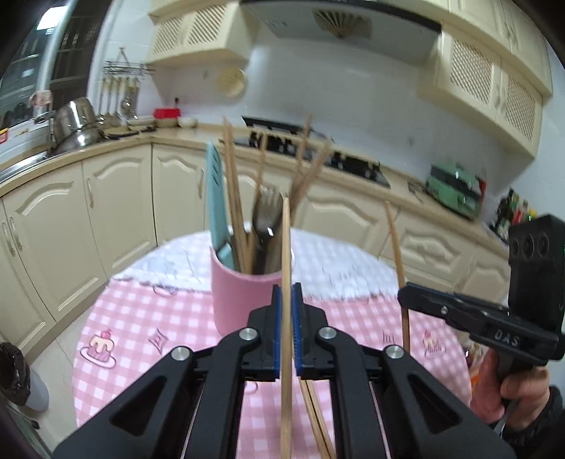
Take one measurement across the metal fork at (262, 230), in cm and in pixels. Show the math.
Physical size ≈ 2.4 cm
Edges: (253, 229), (275, 232)
Size in pixels = √((275 - 253)² + (232 - 229)²) = 22 px
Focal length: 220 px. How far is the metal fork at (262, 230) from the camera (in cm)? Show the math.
Distance = focal length × physical size / size in pixels = 220 × 2.4 / 22 = 24.0 cm
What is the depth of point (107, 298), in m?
0.22
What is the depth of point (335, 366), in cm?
6.3
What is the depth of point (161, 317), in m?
0.23
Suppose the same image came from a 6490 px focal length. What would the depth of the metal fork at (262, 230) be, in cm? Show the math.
Distance = focal length × physical size / size in pixels = 6490 × 2.4 / 22 = 708.0 cm
